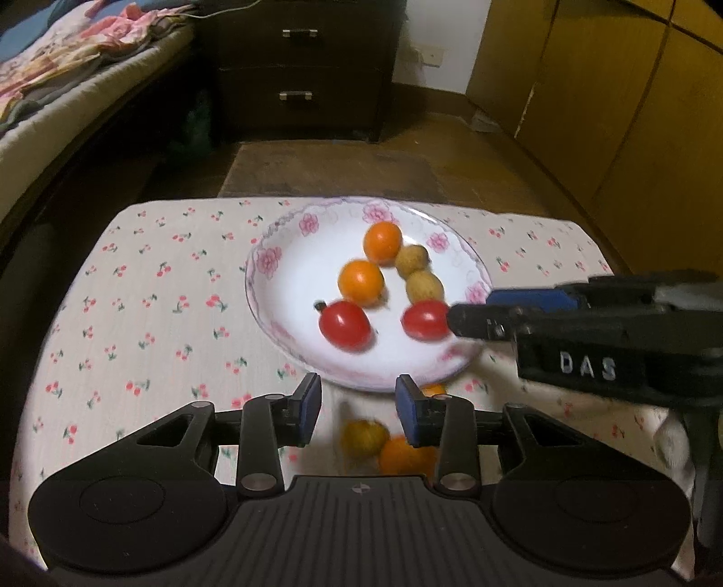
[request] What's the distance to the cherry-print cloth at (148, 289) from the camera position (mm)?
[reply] approximately 244 millimetres
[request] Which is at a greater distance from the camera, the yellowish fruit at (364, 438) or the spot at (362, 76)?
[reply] the spot at (362, 76)
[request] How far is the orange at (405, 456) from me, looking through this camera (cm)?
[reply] approximately 17.0 centimetres
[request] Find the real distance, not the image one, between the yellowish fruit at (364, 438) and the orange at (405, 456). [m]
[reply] approximately 0.025 metres
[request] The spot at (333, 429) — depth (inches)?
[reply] approximately 7.9 inches
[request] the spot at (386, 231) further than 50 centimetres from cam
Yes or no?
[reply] no
